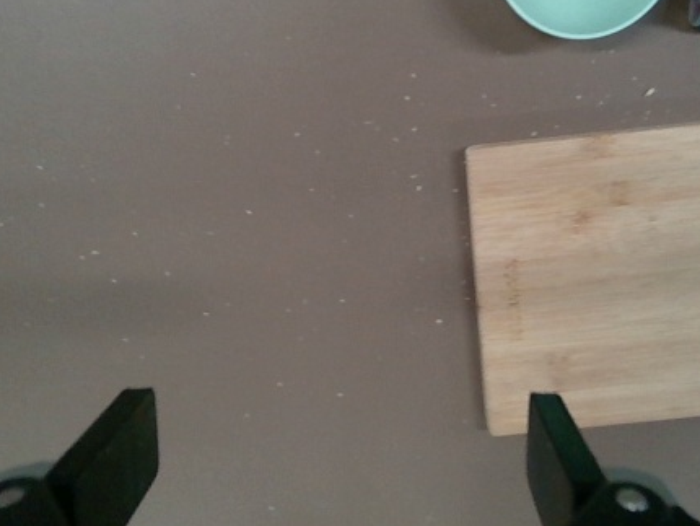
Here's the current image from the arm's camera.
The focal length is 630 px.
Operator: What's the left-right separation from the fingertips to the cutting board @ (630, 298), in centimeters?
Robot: right: 19.9
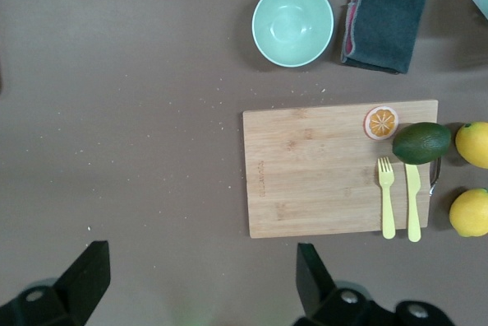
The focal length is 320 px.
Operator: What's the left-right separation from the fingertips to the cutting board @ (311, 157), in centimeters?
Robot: right: 16.1
